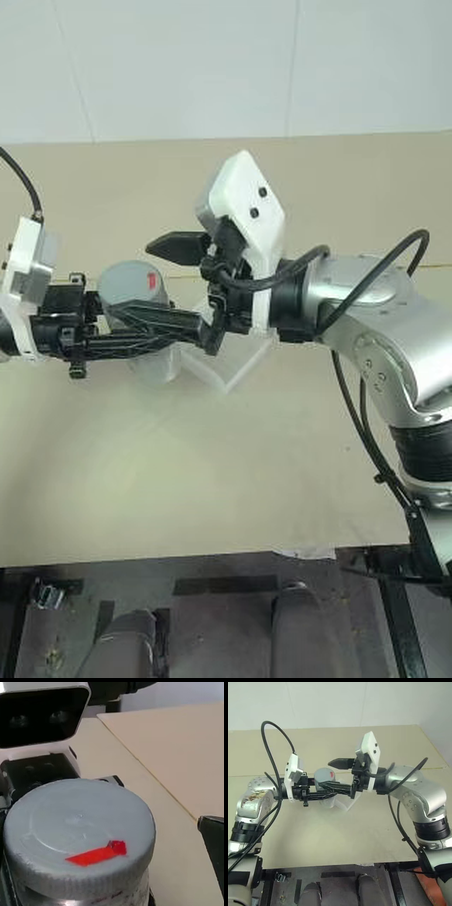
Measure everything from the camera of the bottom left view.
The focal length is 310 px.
[request] Find the true width of the grey ribbed lid at pixel (80,832). (in centimetres)
[reply] 4.3
[request] From the camera, how far is the grey ribbed lid at pixel (80,832) (centimetres)?
[reply] 9.0
